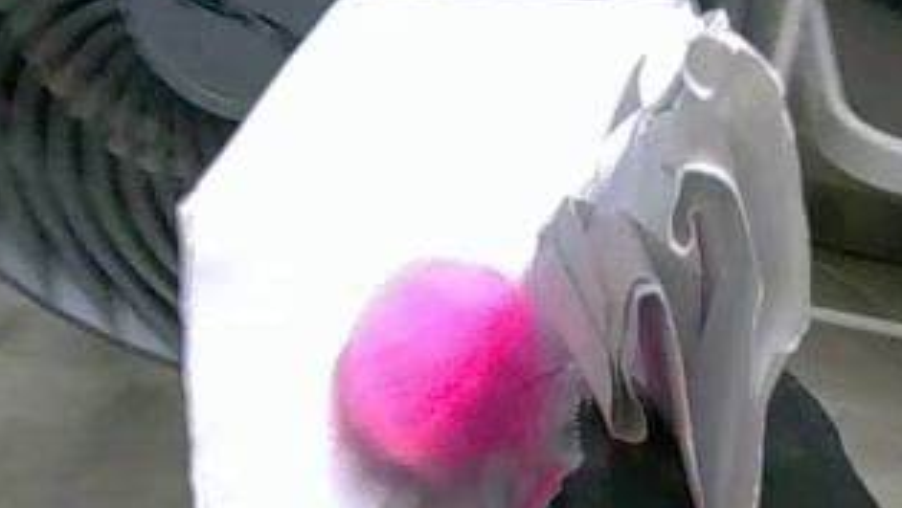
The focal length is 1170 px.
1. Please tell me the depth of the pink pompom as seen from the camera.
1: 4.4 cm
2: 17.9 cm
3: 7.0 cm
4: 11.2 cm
4
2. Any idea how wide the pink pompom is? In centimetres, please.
2.0 cm
